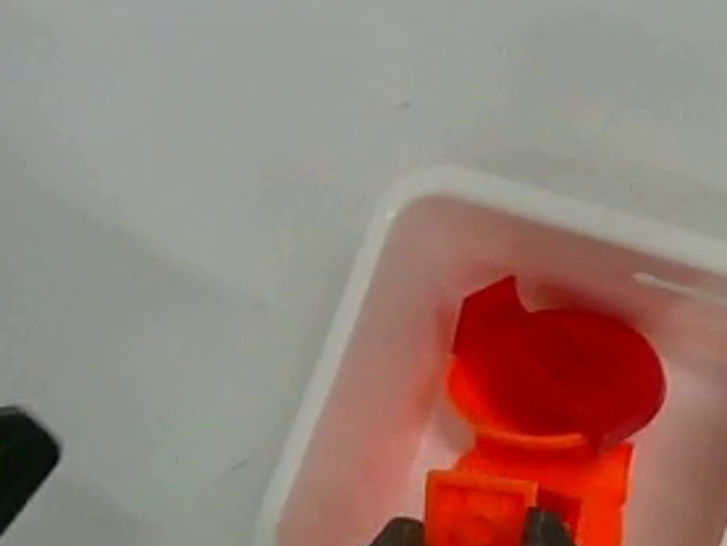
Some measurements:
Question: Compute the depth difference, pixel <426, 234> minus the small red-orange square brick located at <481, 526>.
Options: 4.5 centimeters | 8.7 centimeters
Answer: 8.7 centimeters

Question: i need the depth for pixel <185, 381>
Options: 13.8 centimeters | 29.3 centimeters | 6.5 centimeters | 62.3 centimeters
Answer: 29.3 centimeters

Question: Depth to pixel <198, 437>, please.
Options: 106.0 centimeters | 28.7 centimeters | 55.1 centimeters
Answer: 28.7 centimeters

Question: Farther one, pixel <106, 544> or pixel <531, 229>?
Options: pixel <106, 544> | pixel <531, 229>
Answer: pixel <106, 544>

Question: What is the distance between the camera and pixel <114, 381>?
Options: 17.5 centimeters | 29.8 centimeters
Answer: 29.8 centimeters

